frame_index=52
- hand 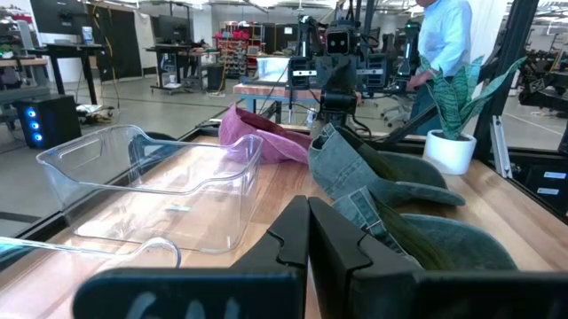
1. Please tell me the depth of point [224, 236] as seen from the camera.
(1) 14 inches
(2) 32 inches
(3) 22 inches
1
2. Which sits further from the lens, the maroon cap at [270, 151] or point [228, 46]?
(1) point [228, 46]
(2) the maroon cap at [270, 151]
1
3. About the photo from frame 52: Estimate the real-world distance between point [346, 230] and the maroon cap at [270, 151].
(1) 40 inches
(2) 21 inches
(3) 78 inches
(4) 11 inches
2
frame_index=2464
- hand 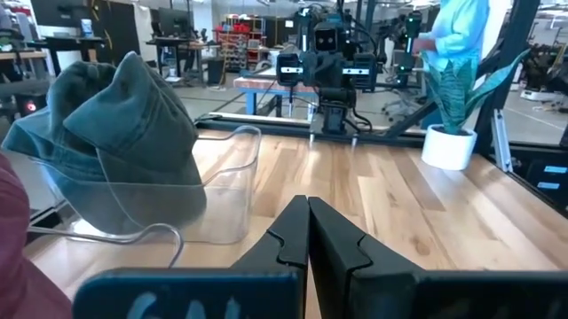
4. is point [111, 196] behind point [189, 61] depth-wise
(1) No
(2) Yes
1
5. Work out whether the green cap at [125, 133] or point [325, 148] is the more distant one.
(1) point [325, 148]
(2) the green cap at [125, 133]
1
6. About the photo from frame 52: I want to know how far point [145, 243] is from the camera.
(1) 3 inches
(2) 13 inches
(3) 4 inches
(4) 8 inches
2
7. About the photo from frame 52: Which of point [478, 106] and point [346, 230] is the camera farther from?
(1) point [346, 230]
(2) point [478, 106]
2
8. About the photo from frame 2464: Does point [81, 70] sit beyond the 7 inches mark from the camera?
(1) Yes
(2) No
1
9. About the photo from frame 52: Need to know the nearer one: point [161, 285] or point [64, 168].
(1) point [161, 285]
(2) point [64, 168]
1
